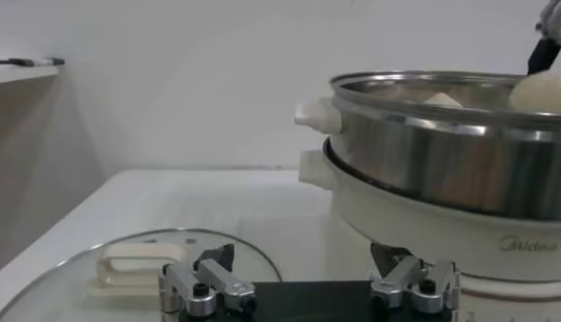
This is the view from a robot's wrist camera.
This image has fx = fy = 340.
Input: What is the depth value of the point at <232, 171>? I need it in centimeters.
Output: 70.7 centimeters
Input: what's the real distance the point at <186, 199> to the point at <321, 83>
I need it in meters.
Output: 0.338 meters
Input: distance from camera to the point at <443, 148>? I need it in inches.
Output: 9.3 inches
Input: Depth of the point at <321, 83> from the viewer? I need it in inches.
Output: 26.6 inches
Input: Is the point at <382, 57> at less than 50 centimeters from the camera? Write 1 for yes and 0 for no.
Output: 0
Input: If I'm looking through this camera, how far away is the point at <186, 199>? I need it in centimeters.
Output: 58.9 centimeters
